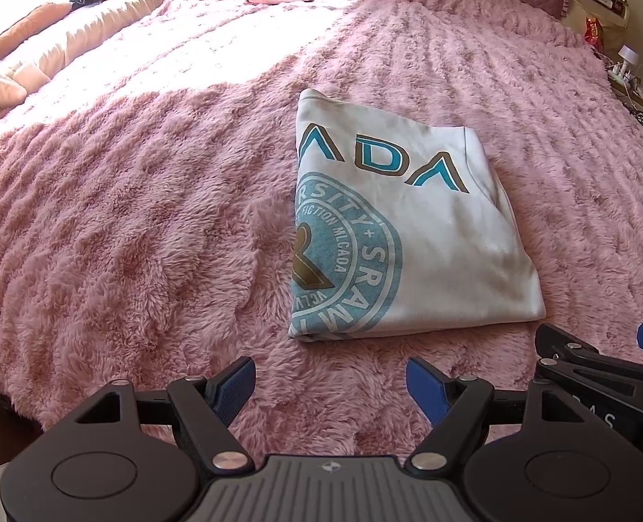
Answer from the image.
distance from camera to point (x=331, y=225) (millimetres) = 309
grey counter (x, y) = no grey counter in this image
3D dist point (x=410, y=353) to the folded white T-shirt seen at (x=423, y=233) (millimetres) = 113
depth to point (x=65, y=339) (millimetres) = 265
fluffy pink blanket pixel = (x=124, y=233)
